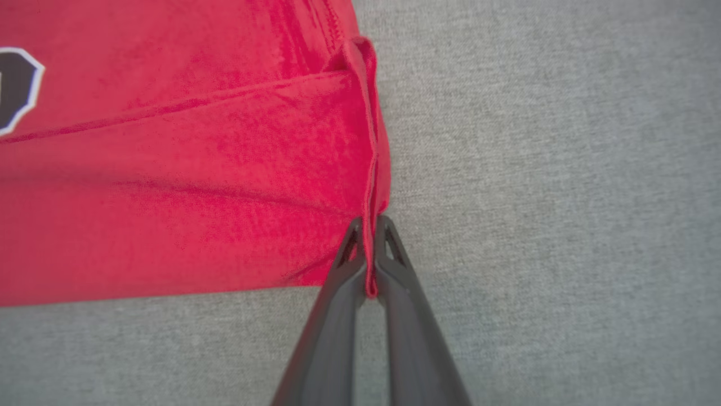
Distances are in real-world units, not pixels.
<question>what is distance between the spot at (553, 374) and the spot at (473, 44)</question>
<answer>5.1 inches</answer>
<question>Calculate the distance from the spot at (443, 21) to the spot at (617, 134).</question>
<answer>3.2 inches</answer>
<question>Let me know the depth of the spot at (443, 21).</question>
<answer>4.6 inches</answer>
